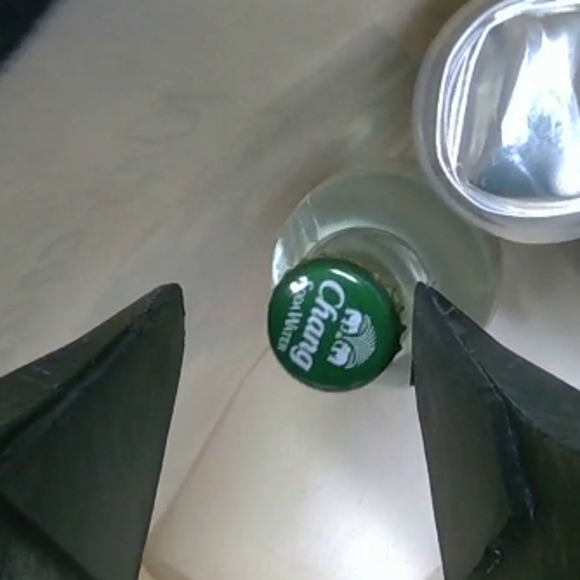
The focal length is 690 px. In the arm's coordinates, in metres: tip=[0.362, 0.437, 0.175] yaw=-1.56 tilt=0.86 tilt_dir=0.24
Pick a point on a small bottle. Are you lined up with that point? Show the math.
Small bottle: pixel (372, 235)
Spot straight below the gripper: (294, 300)
Offset right in the picture ≈ 0.015 m
Offset up in the picture ≈ 0.013 m
Picture right, in the arm's axes = (cos(yaw), sin(yaw)) = (cos(-1.56), sin(-1.56)) = (0.011, -1.000)
Picture up, in the arm's axes = (-sin(yaw), cos(yaw)) = (1.000, 0.011)
Move = offset right × picture right + offset up × picture up = 0.015 × (0.011, -1.000) + 0.013 × (1.000, 0.011) = (0.013, -0.015) m
New position = tip + move = (0.362, 0.437) + (0.013, -0.015) = (0.375, 0.422) m
Length of the move = √(0.013² + (-0.015)²) = 0.01985 m
Lined up (within 0.02 m)? 0.01985 < 0.02, so yes
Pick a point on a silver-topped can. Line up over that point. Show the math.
Silver-topped can: pixel (551, 92)
Spot straight below the gripper: (294, 300)
Offset right in the picture ≈ 0.053 m
Offset up in the picture ≈ 0.043 m
Picture right, in the arm's axes = (cos(yaw), sin(yaw)) = (cos(-1.56), sin(-1.56)) = (0.011, -1.000)
Picture up, in the arm's axes = (-sin(yaw), cos(yaw)) = (1.000, 0.011)
Move = offset right × picture right + offset up × picture up = 0.053 × (0.011, -1.000) + 0.043 × (1.000, 0.011) = (0.044, -0.053) m
New position = tip + move = (0.362, 0.437) + (0.044, -0.053) = (0.406, 0.384) m
Length of the move = √(0.044² + (-0.053)²) = 0.069 m
Already lined up (within 0.02 m)? 0.069 ≥ 0.02, so no
